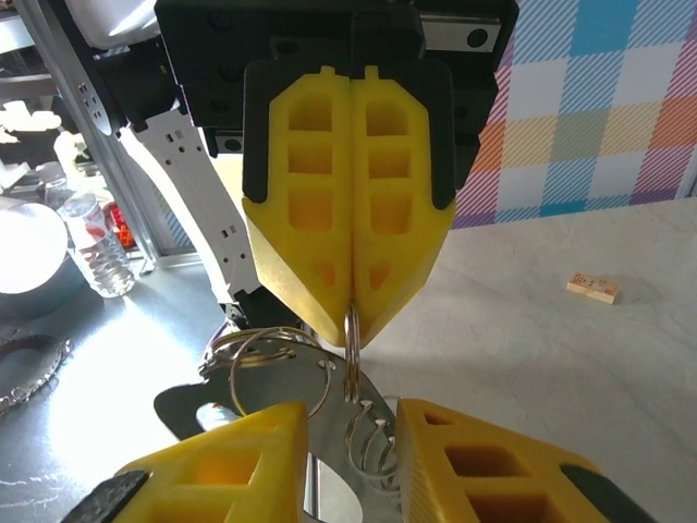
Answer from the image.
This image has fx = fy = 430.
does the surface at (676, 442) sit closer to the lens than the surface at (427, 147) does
no
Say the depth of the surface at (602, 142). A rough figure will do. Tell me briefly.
The surface at (602, 142) sits about 740 mm away.
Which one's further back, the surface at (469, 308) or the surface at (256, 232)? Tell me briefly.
The more distant is the surface at (469, 308).
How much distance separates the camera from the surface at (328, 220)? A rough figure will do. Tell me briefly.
Approximately 100 mm.
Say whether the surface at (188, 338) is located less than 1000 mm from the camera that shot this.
yes
